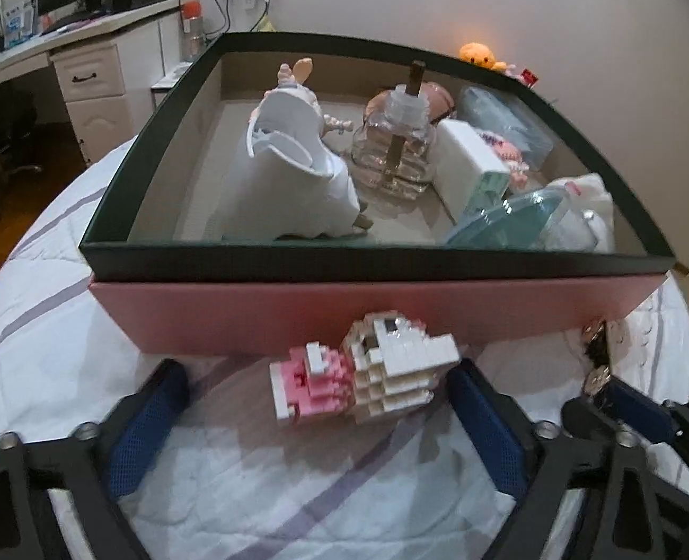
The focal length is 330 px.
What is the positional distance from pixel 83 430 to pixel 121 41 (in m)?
1.074

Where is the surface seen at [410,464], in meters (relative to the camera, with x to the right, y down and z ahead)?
(0.024, 0.064, 0.100)

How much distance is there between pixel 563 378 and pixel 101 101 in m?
1.226

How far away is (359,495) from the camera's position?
91 mm

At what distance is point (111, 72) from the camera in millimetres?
641

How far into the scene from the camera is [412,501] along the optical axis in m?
0.092

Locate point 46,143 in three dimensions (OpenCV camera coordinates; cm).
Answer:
(-179.0, -82.6, 122.6)

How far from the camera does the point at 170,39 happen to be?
822 millimetres

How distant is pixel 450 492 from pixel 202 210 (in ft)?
0.539

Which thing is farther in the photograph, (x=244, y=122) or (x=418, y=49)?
(x=418, y=49)

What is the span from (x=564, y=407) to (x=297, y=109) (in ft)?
0.591

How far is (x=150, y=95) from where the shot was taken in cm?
84.8

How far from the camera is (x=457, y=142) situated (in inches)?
6.10

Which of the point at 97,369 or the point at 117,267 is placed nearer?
the point at 117,267

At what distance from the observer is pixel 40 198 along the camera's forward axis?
0.998 metres

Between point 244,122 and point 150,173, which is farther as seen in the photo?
point 244,122

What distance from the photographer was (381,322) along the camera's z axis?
87 millimetres

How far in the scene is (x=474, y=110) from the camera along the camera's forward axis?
0.238 meters

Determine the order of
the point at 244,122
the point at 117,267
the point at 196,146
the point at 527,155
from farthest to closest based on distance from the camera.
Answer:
the point at 527,155 > the point at 244,122 > the point at 196,146 > the point at 117,267

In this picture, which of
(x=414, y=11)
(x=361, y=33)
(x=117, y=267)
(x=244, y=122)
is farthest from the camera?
(x=361, y=33)

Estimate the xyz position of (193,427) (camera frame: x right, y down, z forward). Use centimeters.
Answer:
(-5.0, 5.0, 9.4)

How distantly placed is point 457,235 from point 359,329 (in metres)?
0.064

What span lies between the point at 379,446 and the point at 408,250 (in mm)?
69
